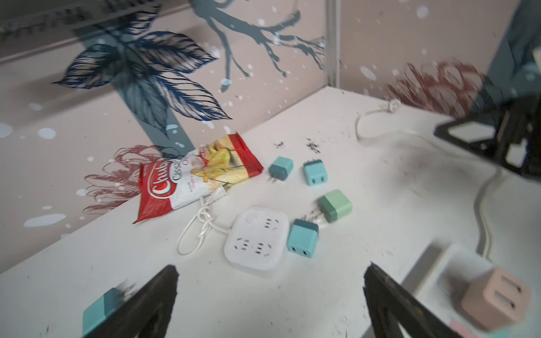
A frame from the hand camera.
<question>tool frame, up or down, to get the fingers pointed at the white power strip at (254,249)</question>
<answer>down</answer>
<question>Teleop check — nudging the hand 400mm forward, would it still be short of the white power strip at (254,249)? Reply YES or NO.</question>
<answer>NO</answer>
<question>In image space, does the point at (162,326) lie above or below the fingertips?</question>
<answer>below</answer>
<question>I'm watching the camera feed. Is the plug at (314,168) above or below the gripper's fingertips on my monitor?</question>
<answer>above</answer>
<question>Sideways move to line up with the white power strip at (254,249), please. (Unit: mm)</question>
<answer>20mm to the left</answer>
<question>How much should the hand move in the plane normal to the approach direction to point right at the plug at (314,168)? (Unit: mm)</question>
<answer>99mm to the right, 96mm down</answer>
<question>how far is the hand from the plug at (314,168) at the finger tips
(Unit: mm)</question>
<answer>321mm</answer>
